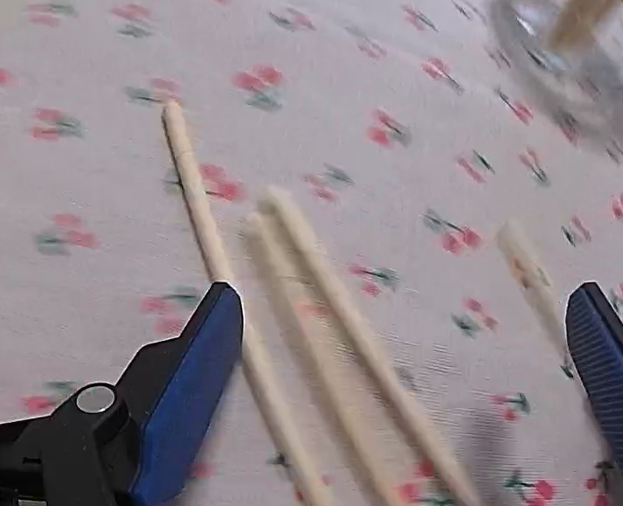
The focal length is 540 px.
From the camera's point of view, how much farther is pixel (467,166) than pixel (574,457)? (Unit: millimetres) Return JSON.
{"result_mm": 37}
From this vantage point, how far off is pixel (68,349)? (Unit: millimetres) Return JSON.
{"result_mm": 120}
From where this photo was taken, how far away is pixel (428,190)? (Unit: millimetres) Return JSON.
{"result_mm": 175}
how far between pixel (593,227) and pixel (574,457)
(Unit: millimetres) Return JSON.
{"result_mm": 93}
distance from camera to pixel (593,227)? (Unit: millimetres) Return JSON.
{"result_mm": 193}
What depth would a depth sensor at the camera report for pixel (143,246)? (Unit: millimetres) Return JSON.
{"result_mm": 136}
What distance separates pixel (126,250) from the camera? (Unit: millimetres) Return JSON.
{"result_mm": 134}
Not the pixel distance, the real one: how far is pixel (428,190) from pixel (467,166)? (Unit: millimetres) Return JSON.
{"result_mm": 22}
